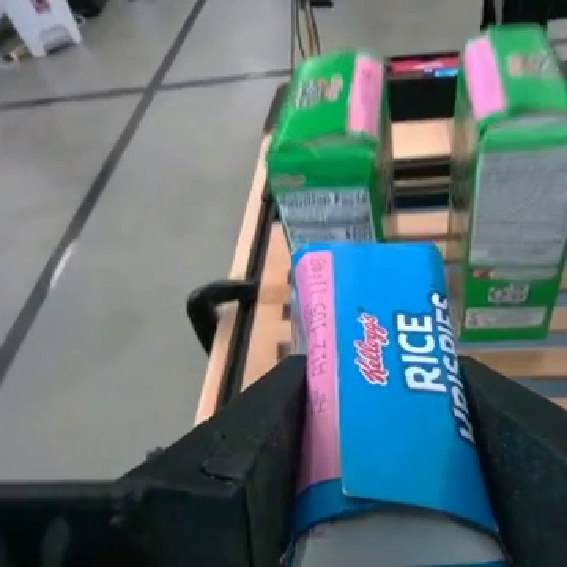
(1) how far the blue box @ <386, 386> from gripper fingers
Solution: 2.0 cm
